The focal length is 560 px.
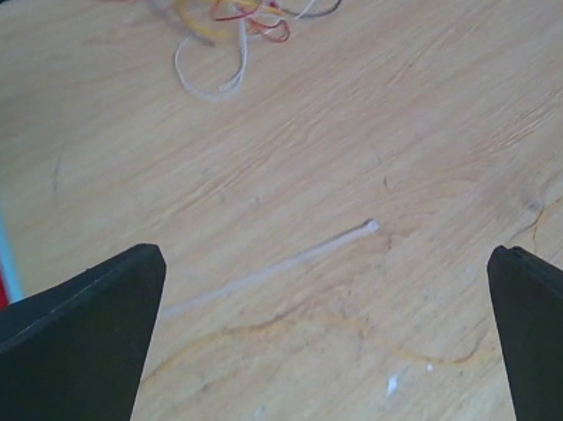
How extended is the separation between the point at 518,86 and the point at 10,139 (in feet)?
1.576

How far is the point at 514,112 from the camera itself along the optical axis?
550 millimetres

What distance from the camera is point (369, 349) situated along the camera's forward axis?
0.437 metres

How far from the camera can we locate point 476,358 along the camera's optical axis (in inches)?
17.71

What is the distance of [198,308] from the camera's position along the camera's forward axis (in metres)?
0.426

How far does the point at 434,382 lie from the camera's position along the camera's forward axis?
1.432ft

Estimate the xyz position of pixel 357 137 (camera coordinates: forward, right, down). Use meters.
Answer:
(0.505, 0.069, -0.067)

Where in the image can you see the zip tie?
(280,266)

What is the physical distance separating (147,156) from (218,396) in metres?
0.198

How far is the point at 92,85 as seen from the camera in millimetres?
476

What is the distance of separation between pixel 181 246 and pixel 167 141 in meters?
0.092

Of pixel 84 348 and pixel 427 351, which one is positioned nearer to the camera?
pixel 84 348

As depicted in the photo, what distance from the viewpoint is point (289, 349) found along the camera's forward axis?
0.427 metres

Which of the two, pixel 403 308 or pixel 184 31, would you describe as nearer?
pixel 403 308

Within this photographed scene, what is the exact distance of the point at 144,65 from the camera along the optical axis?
19.37 inches

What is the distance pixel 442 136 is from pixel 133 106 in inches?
11.14

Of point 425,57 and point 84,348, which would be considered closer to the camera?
point 84,348

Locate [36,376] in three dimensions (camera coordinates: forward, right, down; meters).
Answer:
(0.090, -0.038, 0.026)
